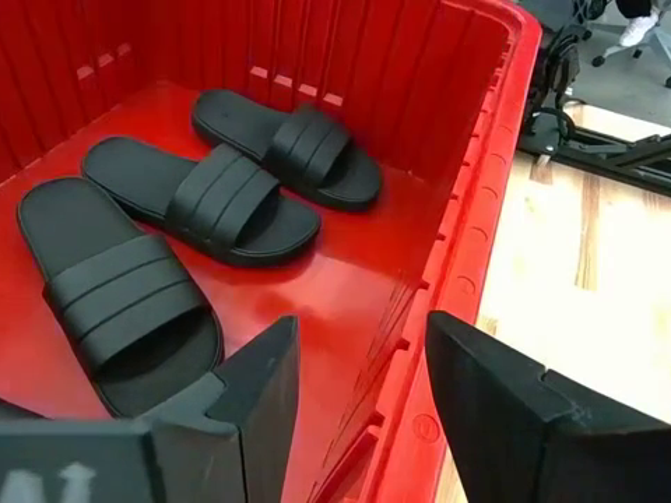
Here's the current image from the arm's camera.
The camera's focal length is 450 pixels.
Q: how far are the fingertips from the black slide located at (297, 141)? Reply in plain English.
The black slide located at (297, 141) lies roughly 38 cm from the fingertips.
